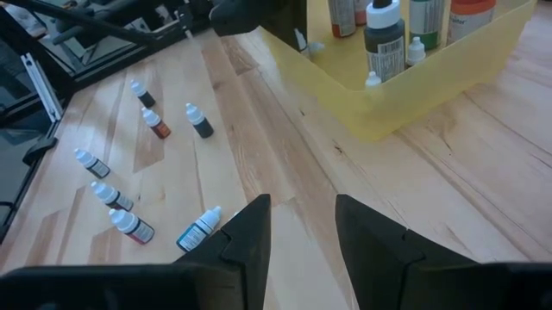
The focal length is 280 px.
Q1. Where does the yellow bin at (374, 110) sit, left or right, with respect to the gripper?
A1. right

Q2. up or down, end-effector frame, gripper line to the white cap at (384, 16), how far
Report lengths in centimeters. Leave out the unit. Use signs: + is up.
A2. 8.4

Q3. How far past the fingertips, in the pointing direction, is the yellow bin at (374, 110)? Report lengths in centimeters. Leave out the unit.
A3. 13.4

Q4. Compute the lateral displacement of the white cap at (384, 16) from the center of the fingertips. Report lengths in centimeters. Leave out the unit. Use signs: + is right.
A4. 8.0

